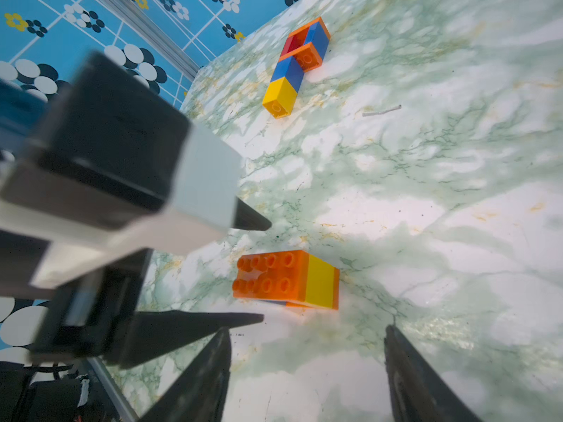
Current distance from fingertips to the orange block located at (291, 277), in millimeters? About 66 millimeters.
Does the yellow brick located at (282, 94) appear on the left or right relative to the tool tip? Left.
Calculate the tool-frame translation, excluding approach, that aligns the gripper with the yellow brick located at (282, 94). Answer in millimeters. 34 millimeters left, 72 millimeters up.
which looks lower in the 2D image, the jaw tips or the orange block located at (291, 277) The jaw tips.
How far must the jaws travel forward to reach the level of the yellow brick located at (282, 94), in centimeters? About 30.4 centimeters.
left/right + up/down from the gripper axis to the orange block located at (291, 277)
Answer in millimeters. 12 millimeters left, 23 millimeters down.
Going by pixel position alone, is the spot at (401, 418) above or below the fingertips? Below.
